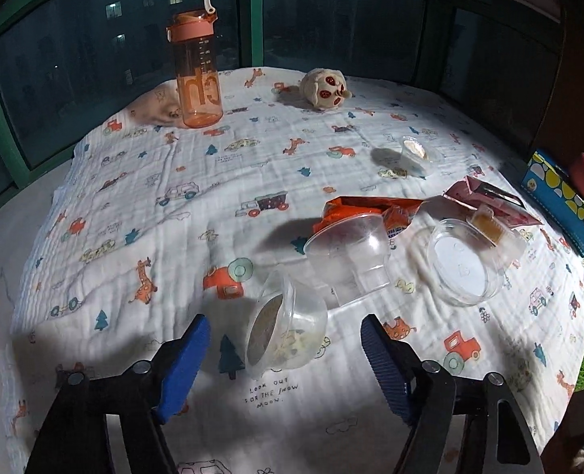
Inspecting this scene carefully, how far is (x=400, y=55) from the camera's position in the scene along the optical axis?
1.934 ft

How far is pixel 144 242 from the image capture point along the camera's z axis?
210 millimetres

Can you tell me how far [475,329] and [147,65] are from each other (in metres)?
0.660

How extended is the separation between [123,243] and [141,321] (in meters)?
0.097

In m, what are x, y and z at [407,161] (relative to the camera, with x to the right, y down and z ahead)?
(0.157, -0.105, 0.305)

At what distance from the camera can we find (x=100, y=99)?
0.347 metres

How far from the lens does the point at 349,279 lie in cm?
16.7

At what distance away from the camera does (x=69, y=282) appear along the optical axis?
0.178m

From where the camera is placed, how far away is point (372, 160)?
32.3 cm

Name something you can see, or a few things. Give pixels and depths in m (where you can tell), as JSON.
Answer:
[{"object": "round clear lid", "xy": [464, 268]}, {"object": "upturned clear cup", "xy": [355, 258]}, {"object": "printed cloth", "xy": [155, 229], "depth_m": 0.220}, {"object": "small sauce cup", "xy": [415, 150], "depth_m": 0.308}, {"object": "orange transparent drinking bottle", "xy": [197, 72]}, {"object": "small beige plush toy", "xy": [324, 89], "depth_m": 0.397}]

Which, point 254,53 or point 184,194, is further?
point 254,53

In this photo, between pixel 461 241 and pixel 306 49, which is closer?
pixel 461 241

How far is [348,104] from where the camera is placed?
1.578ft

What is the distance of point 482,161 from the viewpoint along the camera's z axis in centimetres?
37.6

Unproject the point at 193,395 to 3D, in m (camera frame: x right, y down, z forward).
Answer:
(-0.066, 0.105, 0.132)

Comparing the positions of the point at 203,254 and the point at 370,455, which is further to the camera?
the point at 203,254

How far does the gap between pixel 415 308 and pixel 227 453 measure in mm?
176

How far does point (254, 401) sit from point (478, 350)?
18.6cm
